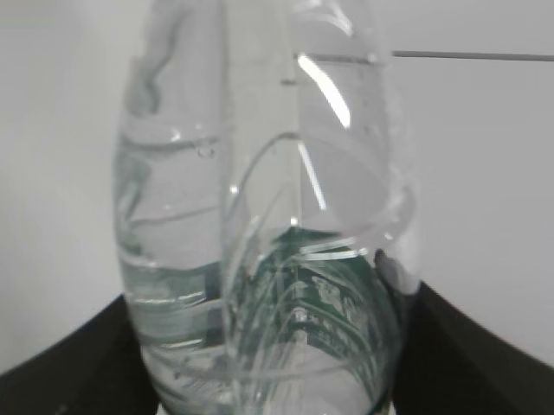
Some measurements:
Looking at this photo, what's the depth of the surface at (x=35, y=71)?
about 28.6 cm
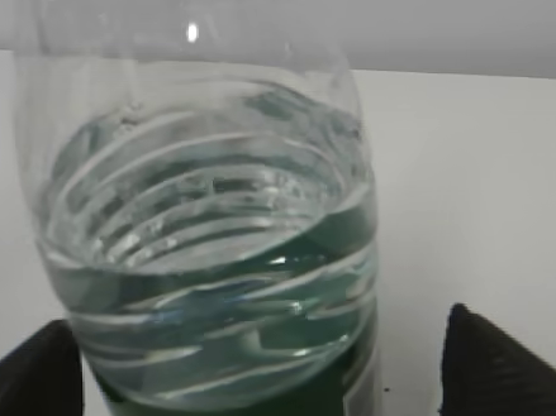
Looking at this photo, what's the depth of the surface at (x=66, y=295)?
about 23.6 cm
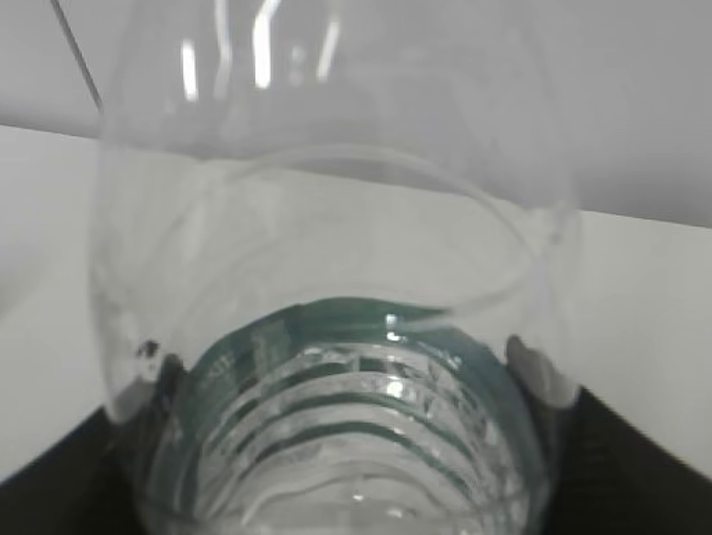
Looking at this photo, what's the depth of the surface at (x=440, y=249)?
about 33.9 cm
